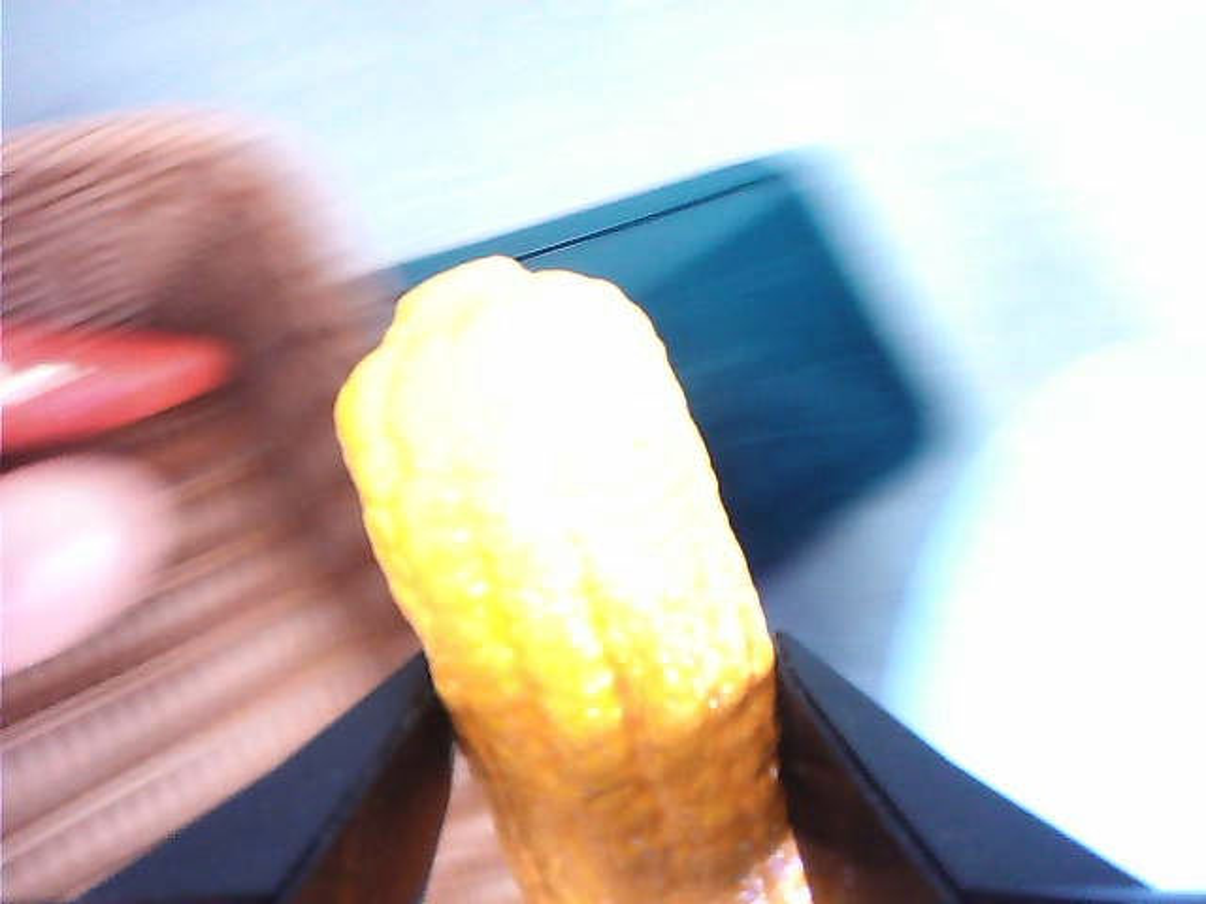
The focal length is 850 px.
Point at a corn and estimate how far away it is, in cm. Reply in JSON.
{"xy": [558, 554], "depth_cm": 9.8}
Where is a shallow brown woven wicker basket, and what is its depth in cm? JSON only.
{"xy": [164, 221], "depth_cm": 24.8}
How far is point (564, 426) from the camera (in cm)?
9.9
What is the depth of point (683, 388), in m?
0.360
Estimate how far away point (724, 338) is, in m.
0.382
